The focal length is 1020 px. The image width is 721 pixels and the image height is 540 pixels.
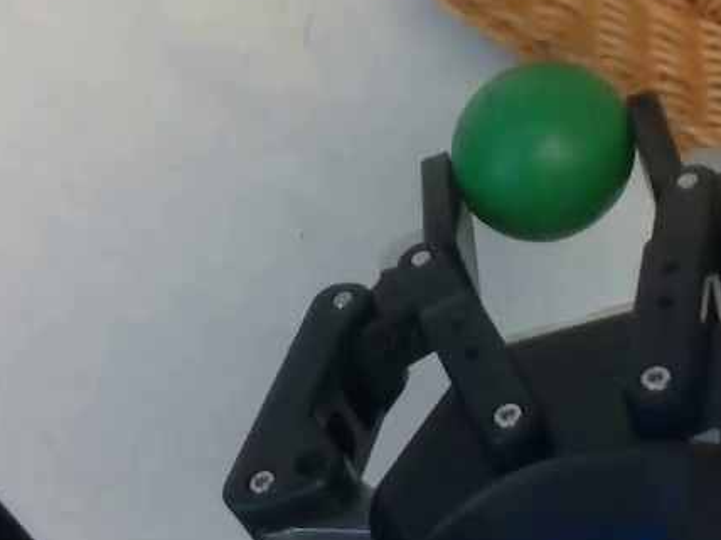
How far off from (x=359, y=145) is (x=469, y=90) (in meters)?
0.06

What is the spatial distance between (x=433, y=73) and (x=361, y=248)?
0.318ft

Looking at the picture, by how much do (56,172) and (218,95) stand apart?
9.1 centimetres

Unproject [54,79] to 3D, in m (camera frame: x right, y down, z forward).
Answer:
(-0.128, -0.080, 0.448)

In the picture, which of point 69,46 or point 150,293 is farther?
point 150,293

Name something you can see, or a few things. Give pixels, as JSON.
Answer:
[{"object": "green ball", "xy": [543, 148]}]

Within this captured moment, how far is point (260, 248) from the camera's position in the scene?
0.49 m

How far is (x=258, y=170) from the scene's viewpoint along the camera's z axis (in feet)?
1.51

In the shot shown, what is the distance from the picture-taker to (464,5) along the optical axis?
0.33 meters

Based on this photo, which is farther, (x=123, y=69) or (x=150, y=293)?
(x=150, y=293)

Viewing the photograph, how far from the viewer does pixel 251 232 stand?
48.3 cm

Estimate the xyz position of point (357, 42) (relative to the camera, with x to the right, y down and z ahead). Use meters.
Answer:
(-0.001, -0.091, 0.416)

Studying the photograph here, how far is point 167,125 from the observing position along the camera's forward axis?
0.45 meters

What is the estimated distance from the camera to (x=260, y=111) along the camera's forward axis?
0.44 meters

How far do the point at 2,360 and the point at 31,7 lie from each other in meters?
0.21

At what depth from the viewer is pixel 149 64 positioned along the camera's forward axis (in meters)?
0.44

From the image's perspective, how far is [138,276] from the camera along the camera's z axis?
51.0cm

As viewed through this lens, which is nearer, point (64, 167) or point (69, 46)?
point (69, 46)
